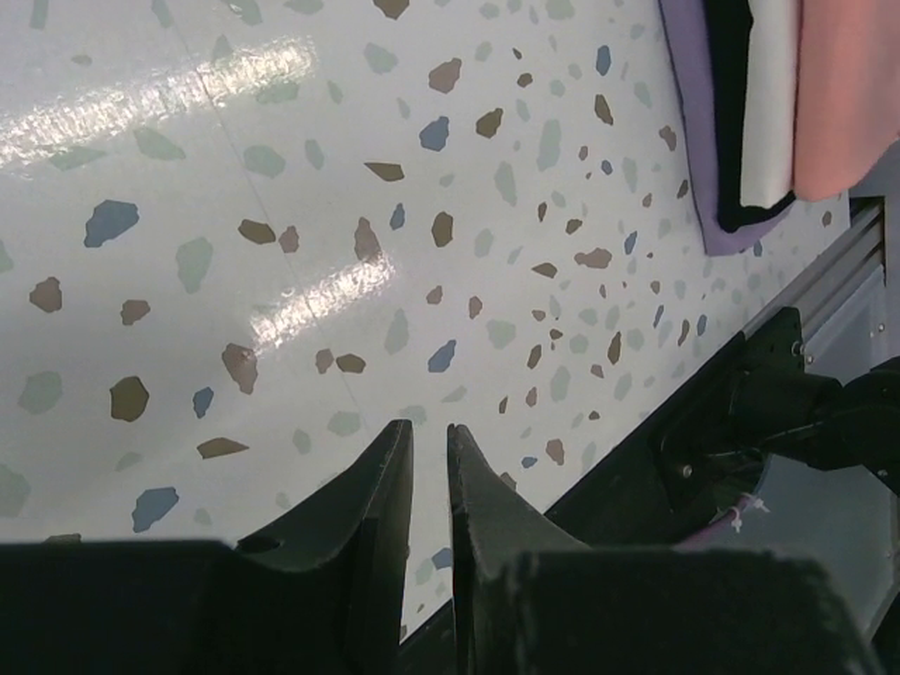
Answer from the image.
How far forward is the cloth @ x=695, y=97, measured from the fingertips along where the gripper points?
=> about 24.9 centimeters
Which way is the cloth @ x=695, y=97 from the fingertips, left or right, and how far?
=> right 15.4 centimeters
